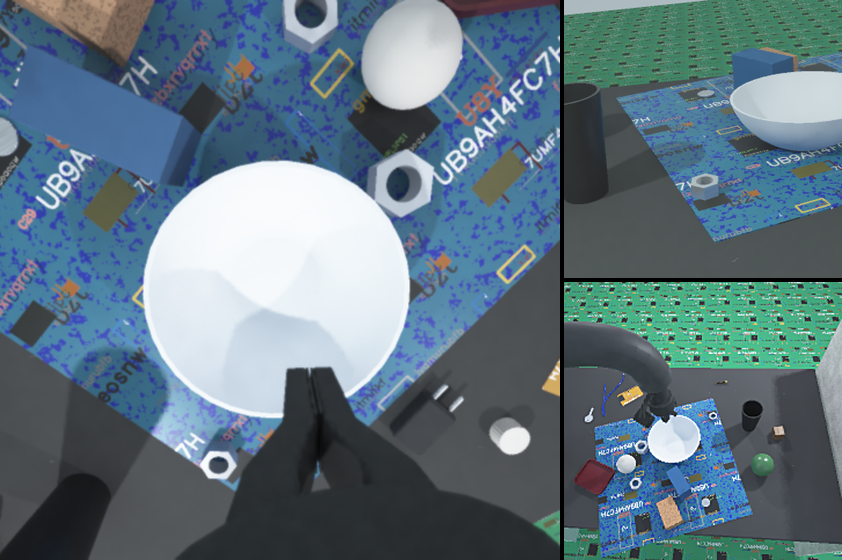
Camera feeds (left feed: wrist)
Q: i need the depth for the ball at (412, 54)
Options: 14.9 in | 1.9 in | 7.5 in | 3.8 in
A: 7.5 in
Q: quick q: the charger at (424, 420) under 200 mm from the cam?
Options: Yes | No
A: No
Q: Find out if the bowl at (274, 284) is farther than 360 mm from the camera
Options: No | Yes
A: No
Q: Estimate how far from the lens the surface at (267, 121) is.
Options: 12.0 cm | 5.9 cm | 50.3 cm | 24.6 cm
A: 24.6 cm
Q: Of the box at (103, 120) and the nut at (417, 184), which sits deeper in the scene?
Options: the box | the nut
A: the nut
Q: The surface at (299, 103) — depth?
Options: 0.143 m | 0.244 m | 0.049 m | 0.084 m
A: 0.244 m
